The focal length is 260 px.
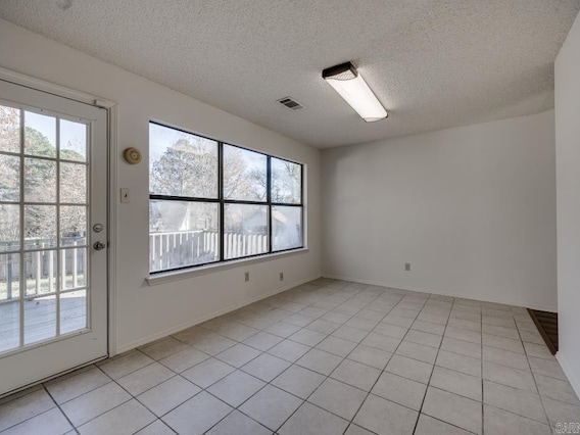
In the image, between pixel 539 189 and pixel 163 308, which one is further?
pixel 539 189

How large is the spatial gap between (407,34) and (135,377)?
328 cm

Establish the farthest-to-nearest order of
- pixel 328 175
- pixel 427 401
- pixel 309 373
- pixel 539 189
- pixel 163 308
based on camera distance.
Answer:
pixel 328 175 > pixel 539 189 > pixel 163 308 > pixel 309 373 > pixel 427 401

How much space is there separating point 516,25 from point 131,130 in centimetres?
318

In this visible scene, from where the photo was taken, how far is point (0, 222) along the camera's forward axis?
1819 mm

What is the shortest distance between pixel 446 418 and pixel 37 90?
3593 millimetres

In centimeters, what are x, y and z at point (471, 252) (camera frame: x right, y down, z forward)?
(268, 52, 385)

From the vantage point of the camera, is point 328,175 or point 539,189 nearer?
point 539,189

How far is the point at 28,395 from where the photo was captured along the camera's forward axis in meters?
1.83

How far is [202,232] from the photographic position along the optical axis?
325 centimetres

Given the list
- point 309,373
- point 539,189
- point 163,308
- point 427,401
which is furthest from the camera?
point 539,189

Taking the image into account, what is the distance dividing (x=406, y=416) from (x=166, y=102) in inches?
132

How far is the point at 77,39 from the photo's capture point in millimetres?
2019

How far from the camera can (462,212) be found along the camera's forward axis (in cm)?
391

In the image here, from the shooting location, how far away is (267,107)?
3.24m

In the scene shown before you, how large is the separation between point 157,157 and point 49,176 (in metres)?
0.94

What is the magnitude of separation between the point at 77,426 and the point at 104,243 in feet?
4.24

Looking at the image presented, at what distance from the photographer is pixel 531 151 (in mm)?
3423

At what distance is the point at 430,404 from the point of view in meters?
1.71

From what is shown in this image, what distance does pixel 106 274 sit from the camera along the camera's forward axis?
2.31m

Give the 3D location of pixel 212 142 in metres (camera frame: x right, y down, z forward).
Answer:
(-0.97, -0.95, 3.34)

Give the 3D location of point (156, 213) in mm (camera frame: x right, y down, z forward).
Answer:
(-1395, -38, 2771)

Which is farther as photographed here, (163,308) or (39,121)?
(163,308)
